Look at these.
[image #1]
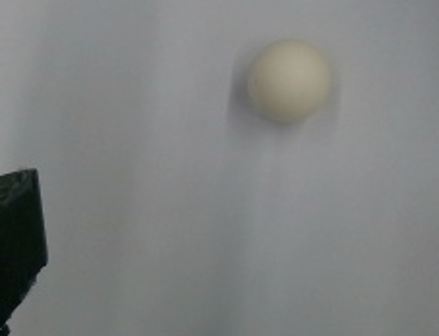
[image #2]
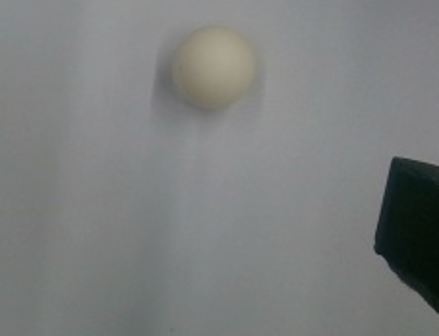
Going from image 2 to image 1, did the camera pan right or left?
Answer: left
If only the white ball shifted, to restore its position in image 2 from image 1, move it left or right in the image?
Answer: left
